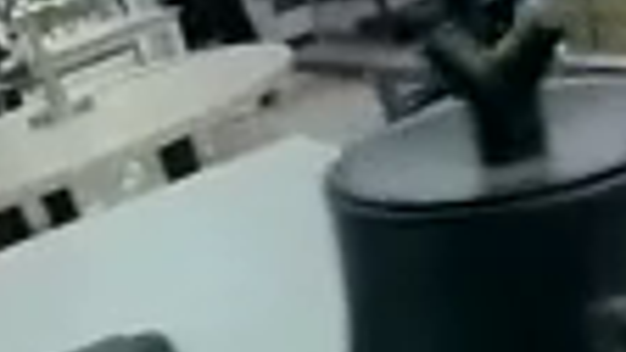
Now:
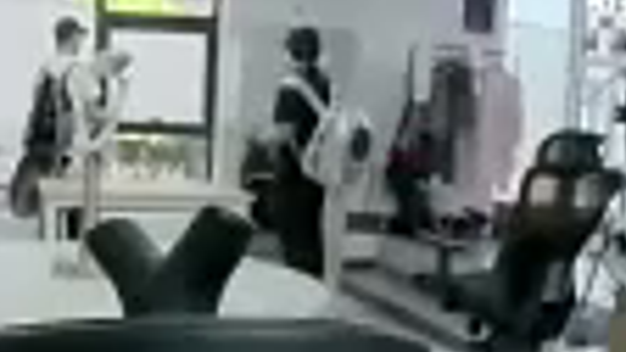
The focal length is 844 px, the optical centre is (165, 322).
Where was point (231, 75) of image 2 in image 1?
out of view
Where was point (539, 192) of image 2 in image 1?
out of view
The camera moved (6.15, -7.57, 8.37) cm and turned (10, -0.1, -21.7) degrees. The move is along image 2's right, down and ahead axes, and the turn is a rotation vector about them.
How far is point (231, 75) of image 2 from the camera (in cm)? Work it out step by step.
Match in image 1: out of view, so can't triangulate
Estimated depth ≈ 542.4 cm
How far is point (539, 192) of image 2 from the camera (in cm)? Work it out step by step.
Match in image 1: out of view, so can't triangulate
Estimated depth ≈ 283.1 cm
